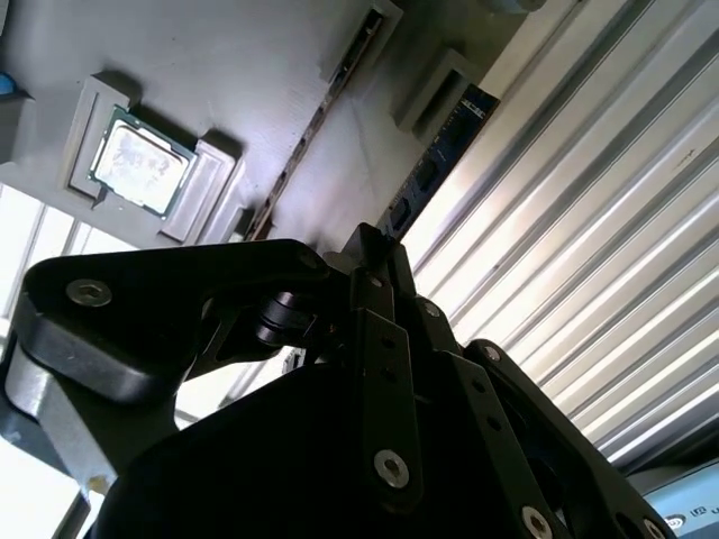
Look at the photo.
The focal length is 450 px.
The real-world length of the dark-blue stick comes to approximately 52 millimeters.
